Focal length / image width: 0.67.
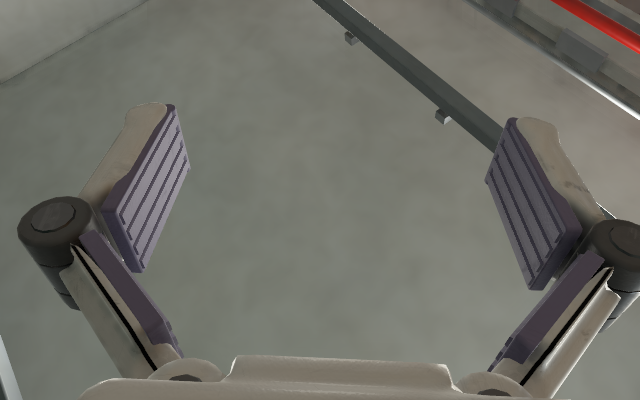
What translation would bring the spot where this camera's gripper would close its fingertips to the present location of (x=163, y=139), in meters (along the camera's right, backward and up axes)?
(-0.049, 0.017, -0.002)

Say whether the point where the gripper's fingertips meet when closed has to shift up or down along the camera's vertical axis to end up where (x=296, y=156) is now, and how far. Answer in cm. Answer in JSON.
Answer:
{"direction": "up", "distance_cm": 43.9}

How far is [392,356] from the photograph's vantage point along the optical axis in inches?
140.62

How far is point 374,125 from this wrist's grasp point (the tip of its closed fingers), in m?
4.578

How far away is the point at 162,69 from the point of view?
17.595ft

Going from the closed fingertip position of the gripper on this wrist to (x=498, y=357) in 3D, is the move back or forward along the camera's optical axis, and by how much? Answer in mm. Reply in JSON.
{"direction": "back", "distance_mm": 52}

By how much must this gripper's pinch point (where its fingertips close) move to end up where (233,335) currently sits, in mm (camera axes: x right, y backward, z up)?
(-766, -3671, -1209)

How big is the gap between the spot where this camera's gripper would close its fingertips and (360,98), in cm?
480.7

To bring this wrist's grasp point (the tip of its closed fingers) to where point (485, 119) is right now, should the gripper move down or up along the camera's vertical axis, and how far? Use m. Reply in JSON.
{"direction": "up", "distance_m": 0.683}

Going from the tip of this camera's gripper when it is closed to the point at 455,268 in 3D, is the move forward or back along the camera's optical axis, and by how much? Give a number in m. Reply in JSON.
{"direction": "forward", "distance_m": 3.696}

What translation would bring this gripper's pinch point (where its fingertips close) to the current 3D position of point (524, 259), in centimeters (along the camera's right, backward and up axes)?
(4.7, 2.3, -3.3)

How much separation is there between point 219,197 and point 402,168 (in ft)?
6.181

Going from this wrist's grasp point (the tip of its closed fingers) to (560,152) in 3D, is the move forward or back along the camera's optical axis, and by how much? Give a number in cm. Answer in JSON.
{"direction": "back", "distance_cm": 2.1}

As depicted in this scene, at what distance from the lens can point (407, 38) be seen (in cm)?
510.1

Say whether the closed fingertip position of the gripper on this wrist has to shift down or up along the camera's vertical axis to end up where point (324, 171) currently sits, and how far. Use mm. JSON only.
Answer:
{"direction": "up", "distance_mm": 274}

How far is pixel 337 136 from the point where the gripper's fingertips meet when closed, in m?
4.522

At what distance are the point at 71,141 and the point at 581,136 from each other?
5505 mm

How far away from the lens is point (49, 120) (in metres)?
5.212

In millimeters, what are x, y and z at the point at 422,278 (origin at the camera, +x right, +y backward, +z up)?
(906, -3827, -694)

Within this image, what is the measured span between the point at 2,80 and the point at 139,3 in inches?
79.58
